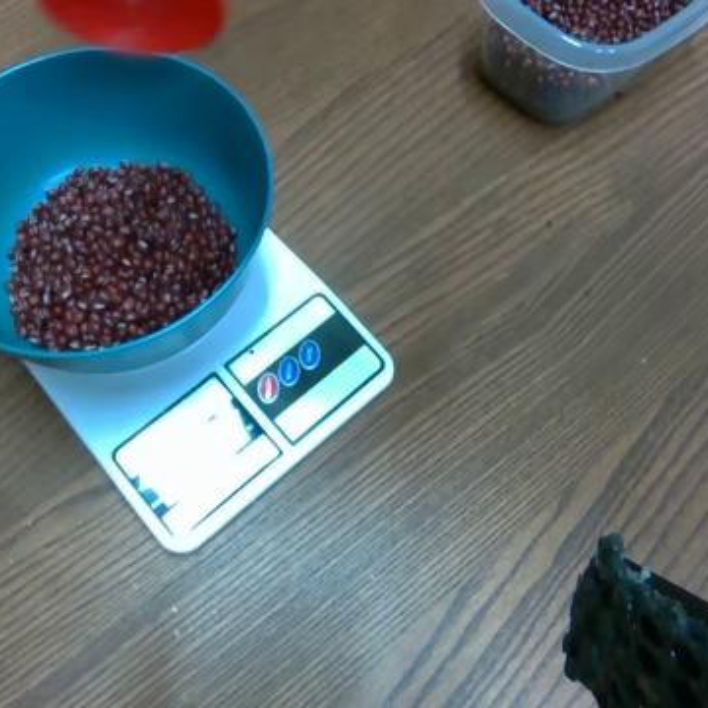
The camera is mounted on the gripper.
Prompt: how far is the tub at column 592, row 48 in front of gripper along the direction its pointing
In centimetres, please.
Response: approx. 32.2 centimetres

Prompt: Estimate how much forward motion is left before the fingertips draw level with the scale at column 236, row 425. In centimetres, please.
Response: approx. 20.7 centimetres

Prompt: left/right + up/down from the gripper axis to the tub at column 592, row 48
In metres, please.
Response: 0.174 metres to the right / 0.071 metres up

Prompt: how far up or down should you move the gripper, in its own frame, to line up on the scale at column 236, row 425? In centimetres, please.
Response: 10.4 centimetres down

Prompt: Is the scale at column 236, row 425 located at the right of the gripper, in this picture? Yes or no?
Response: no

